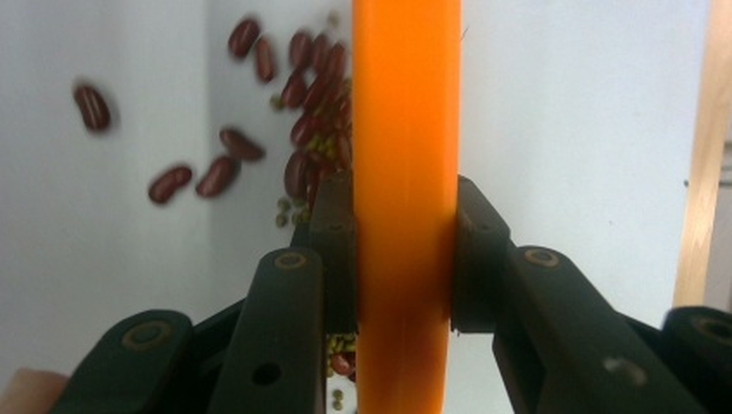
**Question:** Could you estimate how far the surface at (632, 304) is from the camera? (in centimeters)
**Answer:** I'd say 26.7 cm.

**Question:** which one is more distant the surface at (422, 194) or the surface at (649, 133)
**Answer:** The surface at (649, 133), I'd say.

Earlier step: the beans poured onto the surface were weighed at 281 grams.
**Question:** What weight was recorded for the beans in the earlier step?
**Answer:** The recorded weight was 281 grams.

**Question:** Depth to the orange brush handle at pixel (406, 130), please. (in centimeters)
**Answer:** The camera is 6.3 cm from the orange brush handle at pixel (406, 130).

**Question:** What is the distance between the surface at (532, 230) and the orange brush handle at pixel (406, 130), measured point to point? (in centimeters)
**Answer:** Looks like 16.7 cm.

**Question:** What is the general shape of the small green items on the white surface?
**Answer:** Small and round

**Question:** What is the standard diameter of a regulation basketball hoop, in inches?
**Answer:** 18 inches

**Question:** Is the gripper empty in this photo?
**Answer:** No, it is not.

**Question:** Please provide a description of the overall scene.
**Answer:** A dark gripper holds a long, bright orange object above a white surface. Dark red beans and small green beans or seeds are scattered on the surface, mostly to the left of and behind the orange object. A strip of light-coloured wood is visible on the right.

